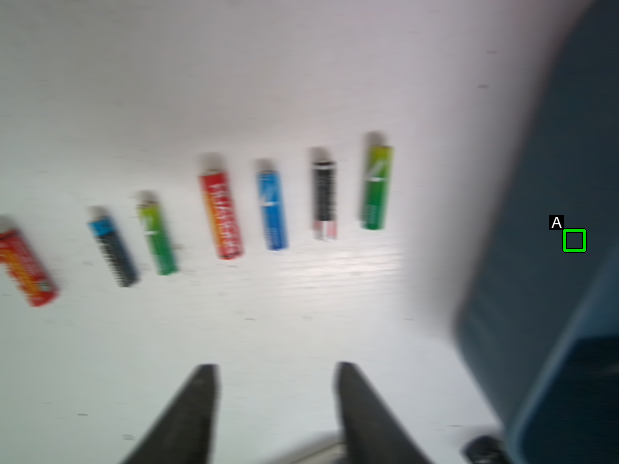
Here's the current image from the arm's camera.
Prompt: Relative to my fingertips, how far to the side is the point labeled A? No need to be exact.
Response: right: 122 mm

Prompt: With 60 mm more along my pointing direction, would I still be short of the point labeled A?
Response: no

